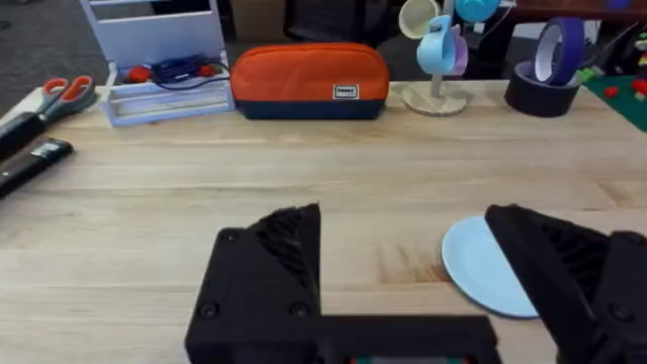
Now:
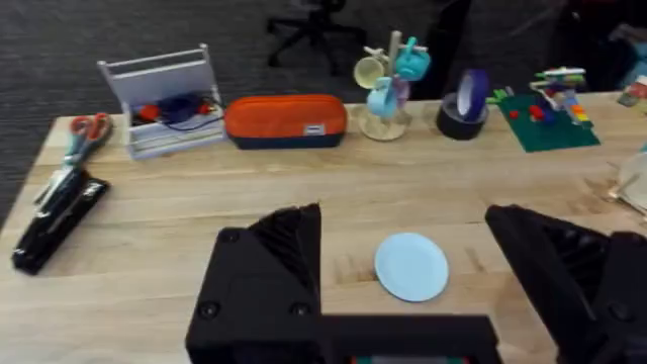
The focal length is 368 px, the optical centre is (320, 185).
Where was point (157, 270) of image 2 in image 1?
[104, 251]
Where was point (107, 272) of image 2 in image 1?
[31, 251]
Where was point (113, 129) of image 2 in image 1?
[97, 95]
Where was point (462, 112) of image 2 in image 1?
[543, 79]
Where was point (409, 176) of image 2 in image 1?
[479, 152]
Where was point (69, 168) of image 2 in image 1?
[16, 119]
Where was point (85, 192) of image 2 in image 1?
[34, 152]
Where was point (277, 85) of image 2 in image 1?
hidden
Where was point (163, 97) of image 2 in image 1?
[158, 57]
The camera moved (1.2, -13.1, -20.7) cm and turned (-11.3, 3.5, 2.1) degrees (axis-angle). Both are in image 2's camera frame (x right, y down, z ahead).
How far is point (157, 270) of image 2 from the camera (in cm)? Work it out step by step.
In image 1: (104, 251)
Lens distortion: small
Corrected for the turn = (104, 251) rotated by (11.3, -3.5, -2.1) degrees = (78, 187)
Parallax in y = 187 - 270 = -83 px
Pixels from centre = 187 - 185 = 2 px
Depth = (focal length × move down - pixels from centre × move ahead) / parallax = (368 × (-13.1) - 2 × (-20.7)) / (-83) = (-4820.8 - (-41.4)) / (-83) = -4779.4 / (-83) = 57.6 cm
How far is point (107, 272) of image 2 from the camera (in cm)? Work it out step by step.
In image 1: (31, 251)
Lens distortion: small
Corrected for the turn = (31, 251) rotated by (11.3, -3.5, -2.1) degrees = (0, 190)
Parallax in x = 0 - 107 = -107 px
Pixels from centre = 0 - 320 = -320 px
Depth = (focal length × move right - pixels from centre × move ahead) / parallax = (368 × 1.2 - (-320) × (-20.7)) / (-107) = (441.6 - 6624) / (-107) = -6182.4 / (-107) = 57.8 cm
